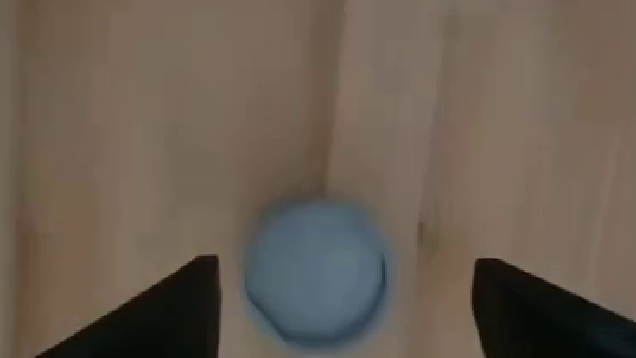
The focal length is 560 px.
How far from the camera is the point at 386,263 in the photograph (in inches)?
9.42

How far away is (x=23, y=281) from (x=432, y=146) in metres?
0.199

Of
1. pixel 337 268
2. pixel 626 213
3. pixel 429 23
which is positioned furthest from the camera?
pixel 626 213

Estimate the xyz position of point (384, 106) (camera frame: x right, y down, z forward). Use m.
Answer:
(0.031, -0.034, 0.262)

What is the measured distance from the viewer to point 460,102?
0.266 m

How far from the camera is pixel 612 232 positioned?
0.923 feet

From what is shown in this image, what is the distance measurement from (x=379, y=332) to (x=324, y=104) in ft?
0.372

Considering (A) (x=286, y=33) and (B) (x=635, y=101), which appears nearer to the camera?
(A) (x=286, y=33)

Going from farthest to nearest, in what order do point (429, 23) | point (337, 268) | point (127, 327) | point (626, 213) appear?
1. point (626, 213)
2. point (429, 23)
3. point (337, 268)
4. point (127, 327)

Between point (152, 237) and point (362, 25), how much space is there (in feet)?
0.448

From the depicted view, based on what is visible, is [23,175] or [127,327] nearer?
[127,327]

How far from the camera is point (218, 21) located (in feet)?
0.818

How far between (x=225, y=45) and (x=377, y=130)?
7.9 cm

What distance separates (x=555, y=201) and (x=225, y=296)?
167 millimetres

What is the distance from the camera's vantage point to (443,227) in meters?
0.271

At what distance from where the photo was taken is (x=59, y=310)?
0.254 m

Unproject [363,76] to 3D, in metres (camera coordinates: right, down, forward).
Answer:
(0.021, -0.047, 0.259)

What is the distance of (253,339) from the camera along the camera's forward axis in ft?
0.872

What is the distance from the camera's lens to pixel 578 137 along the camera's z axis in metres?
0.274

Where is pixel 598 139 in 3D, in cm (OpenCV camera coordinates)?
(13.7, -1.9, 27.5)

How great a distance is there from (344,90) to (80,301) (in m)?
0.156

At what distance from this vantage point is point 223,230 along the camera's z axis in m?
0.259

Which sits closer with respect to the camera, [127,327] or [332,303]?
[127,327]
